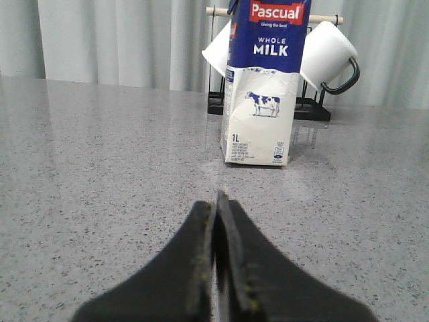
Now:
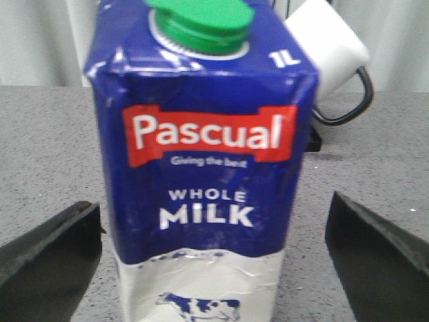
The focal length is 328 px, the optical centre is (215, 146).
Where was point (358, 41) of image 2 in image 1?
[348, 41]
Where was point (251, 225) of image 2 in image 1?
[286, 55]
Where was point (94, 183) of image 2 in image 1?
[187, 118]
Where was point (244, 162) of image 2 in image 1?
[286, 25]
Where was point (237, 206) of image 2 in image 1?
[282, 46]
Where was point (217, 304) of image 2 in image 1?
[270, 99]
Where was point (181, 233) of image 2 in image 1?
[260, 57]
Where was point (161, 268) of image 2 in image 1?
[250, 76]
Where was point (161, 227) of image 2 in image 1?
[253, 53]
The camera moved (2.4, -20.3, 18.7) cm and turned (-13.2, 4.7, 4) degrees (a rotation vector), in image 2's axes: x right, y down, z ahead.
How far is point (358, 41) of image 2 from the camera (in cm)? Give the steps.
Match in image 1: (348, 41)
Lens distortion: small
Without the rotation = (348, 41) rotated by (13.2, -4.7, -4) degrees = (319, -55)
Disparity in y = -55 - 41 = -96 px
Pixels from centre = -55 - 146 = -201 px
Depth = (focal length * move down - pixels from centre * move ahead) / disparity = (328 * (-20.3) - (-201) * 18.7) / (-96) = (-6658.4 - (-3758.7)) / (-96) = -2899.7 / (-96) = 30.2 cm
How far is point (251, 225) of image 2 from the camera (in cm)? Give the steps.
Match in image 1: (286, 55)
Lens distortion: small
Without the rotation = (286, 55) rotated by (13.2, -4.7, -4) degrees = (254, -36)
Disparity in y = -36 - 225 = -261 px
Pixels from centre = -36 - 146 = -182 px
Depth = (focal length * move down - pixels from centre * move ahead) / disparity = (328 * (-20.3) - (-182) * 18.7) / (-261) = (-6658.4 - (-3403.4)) / (-261) = -3255 / (-261) = 12.5 cm
